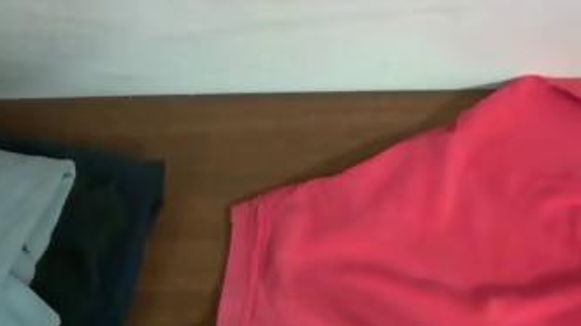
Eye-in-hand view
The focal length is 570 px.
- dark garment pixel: (x=106, y=253)
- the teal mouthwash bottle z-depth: Not in view
